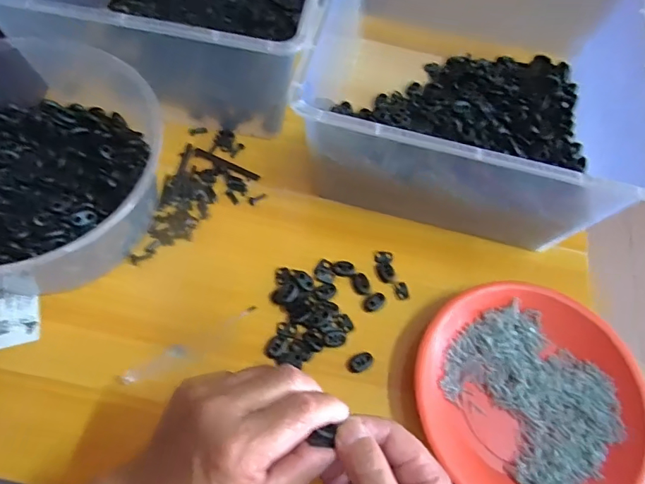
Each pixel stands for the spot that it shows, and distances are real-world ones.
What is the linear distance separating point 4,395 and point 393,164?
0.390 meters

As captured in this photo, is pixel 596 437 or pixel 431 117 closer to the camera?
pixel 596 437

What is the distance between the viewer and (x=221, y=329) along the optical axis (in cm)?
41.8

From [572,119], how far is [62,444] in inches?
22.53

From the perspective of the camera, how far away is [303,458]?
0.941 feet

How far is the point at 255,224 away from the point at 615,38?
0.410 m

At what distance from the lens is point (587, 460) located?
0.382m

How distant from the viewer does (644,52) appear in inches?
17.05

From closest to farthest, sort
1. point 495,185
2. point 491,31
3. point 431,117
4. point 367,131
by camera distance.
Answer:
point 367,131, point 495,185, point 431,117, point 491,31

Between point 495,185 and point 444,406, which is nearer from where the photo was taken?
point 444,406

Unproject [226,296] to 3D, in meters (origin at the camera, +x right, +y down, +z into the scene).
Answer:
(-0.087, 0.050, 0.434)

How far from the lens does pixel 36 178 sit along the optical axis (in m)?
0.446

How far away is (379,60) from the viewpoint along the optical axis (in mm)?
602

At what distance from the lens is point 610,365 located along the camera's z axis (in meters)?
0.409

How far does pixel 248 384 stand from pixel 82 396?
0.612ft

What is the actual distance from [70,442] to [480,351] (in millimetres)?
343

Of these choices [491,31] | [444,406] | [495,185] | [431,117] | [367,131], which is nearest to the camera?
[367,131]

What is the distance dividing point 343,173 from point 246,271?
0.143 m

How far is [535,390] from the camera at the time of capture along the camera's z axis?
15.85 inches

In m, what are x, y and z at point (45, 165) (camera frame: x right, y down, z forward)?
(-0.265, -0.073, 0.453)

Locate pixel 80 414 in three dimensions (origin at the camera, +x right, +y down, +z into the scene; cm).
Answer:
(-19.2, 13.6, 37.5)

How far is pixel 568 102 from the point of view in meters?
0.528

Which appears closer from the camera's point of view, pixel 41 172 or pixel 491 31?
pixel 41 172
